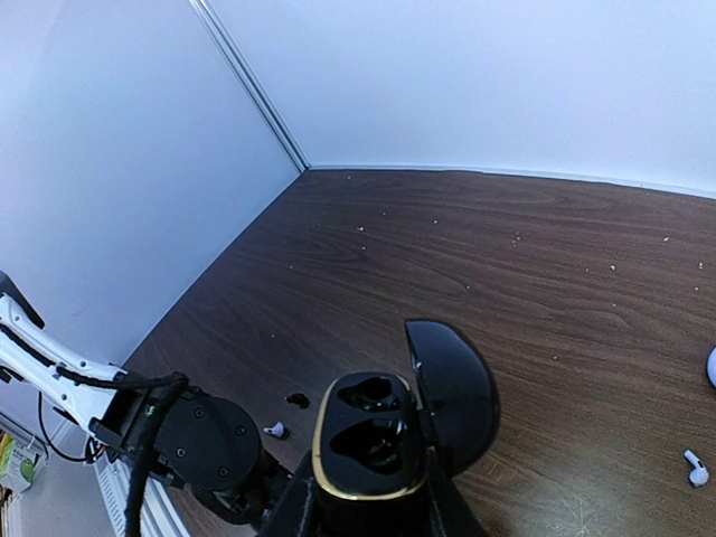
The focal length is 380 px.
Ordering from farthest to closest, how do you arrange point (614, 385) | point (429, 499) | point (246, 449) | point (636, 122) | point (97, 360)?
1. point (97, 360)
2. point (636, 122)
3. point (614, 385)
4. point (246, 449)
5. point (429, 499)

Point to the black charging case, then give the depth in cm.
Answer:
[374, 442], 7.7 cm

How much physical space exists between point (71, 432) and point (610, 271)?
1.05 meters

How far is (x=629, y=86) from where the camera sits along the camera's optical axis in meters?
0.37

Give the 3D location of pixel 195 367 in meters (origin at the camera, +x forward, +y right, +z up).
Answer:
(0.593, -0.289, -0.174)

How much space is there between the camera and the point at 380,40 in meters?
0.57

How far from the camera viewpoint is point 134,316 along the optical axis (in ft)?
2.52

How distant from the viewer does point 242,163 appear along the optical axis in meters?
0.91

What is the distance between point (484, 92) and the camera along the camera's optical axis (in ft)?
1.74

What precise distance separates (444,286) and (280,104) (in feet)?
2.19

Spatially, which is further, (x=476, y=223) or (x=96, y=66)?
(x=96, y=66)

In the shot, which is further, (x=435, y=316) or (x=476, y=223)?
(x=476, y=223)

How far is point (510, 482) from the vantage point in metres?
0.28

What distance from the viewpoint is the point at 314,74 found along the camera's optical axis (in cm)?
73.2

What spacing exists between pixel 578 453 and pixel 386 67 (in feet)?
2.09

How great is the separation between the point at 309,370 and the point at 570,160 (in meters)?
0.49

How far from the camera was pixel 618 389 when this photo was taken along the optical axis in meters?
0.29

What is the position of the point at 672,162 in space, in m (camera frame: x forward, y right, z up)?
(0.392, 0.430, 0.144)
